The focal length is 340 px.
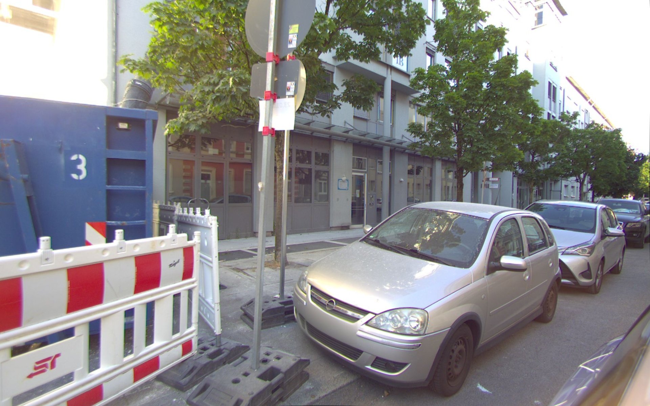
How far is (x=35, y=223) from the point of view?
2677 millimetres

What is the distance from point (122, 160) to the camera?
3.09m

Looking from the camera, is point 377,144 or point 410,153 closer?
point 377,144

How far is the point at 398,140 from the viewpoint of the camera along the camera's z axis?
14.2 meters

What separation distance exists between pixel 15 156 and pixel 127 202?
0.86 meters

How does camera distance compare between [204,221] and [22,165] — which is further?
[204,221]

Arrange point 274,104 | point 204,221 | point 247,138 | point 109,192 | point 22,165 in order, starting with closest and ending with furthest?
point 274,104 < point 22,165 < point 109,192 < point 204,221 < point 247,138

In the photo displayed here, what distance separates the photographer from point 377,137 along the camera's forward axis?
515 inches

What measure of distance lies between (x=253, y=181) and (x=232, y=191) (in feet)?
2.61

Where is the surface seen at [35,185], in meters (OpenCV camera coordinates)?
(-2.29, -0.11, 2.69)

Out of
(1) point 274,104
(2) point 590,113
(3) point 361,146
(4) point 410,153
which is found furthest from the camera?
(2) point 590,113

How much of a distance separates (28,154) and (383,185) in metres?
12.5

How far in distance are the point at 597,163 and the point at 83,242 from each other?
121 feet

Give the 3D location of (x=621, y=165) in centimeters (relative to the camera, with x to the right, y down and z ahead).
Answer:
(2544, -273, 2842)

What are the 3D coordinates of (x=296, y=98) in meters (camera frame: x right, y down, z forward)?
(-0.17, -0.67, 2.34)

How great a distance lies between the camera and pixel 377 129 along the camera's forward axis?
1497 centimetres

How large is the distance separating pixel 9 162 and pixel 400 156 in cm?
1487

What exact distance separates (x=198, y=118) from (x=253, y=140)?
5.98ft

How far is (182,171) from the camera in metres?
24.6

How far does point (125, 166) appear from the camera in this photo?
3099 millimetres

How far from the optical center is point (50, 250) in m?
2.73

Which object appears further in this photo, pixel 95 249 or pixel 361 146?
pixel 361 146

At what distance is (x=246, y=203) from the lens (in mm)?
10607
